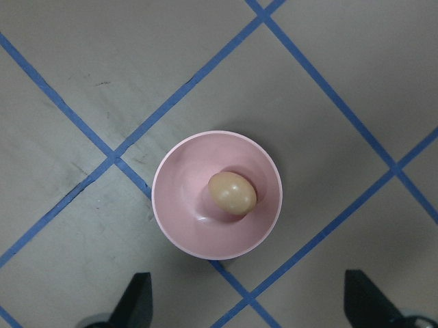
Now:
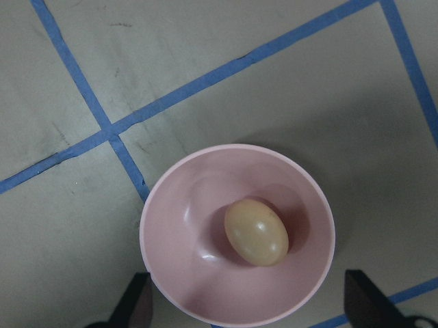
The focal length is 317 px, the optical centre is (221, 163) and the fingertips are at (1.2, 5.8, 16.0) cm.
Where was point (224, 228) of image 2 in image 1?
[211, 198]
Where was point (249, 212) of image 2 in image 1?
[224, 179]
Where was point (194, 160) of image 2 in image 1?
[175, 153]
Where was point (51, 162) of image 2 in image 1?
[77, 191]
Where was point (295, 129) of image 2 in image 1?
[238, 117]
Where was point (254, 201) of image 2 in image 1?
[225, 172]
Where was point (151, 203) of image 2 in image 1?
[155, 194]
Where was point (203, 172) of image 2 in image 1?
[185, 164]
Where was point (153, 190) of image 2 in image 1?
[153, 183]
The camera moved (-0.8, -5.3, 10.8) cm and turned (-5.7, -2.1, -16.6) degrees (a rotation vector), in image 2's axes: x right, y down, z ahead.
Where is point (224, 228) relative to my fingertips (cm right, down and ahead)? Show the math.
Match in image 1: (211, 198)
Lens distortion: small
With the camera's turn undone = (211, 198) rotated by (5.7, 2.1, 16.6) degrees = (217, 164)
Disparity in y = 164 − 228 = -64 px
Pixels from centre = 164 − 163 = 1 px
Depth = (focal length × move down − pixels from centre × move ahead) ÷ disparity = (317 × (-5.3) − 1 × 10.8) ÷ (-64) = (-1680.1 − 10.8) ÷ (-64) = -1690.9 ÷ (-64) = 26.4 cm
Right of the camera = (x − centre x) × depth ÷ focal length = (224 − 221) × 26.4 ÷ 317 = 0.2 cm
Down from the camera = (y − centre y) × depth ÷ focal length = (228 − 163) × 26.4 ÷ 317 = 5.4 cm
Offset = (right, down, depth) − fingertips = (0.2, 5.4, 26.4) − (1.2, 5.8, 16.0) = (-1.0, -0.4, 10.4) cm
Would closing now pinch that exact spot? no
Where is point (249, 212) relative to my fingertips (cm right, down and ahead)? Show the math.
Match in image 1: (224, 179)
Lens distortion: small
With the camera's turn undone = (224, 179) rotated by (5.7, 2.1, 16.6) degrees = (235, 150)
Disparity in y = 150 − 212 = -62 px
Pixels from centre = 150 − 163 = -13 px
Depth = (focal length × move down − pixels from centre × move ahead) ÷ disparity = (317 × (-5.3) − (-13) × 10.8) ÷ (-62) = (-1680.1 − (-140.4)) ÷ (-62) = -1539.7 ÷ (-62) = 24.8 cm
Right of the camera = (x − centre x) × depth ÷ focal length = (249 − 221) × 24.8 ÷ 317 = 2.2 cm
Down from the camera = (y − centre y) × depth ÷ focal length = (212 − 163) × 24.8 ÷ 317 = 3.8 cm
Offset = (right, down, depth) − fingertips = (2.2, 3.8, 24.8) − (1.2, 5.8, 16.0) = (1.0, -2.0, 8.8) cm
Would closing now pinch that exact spot? no
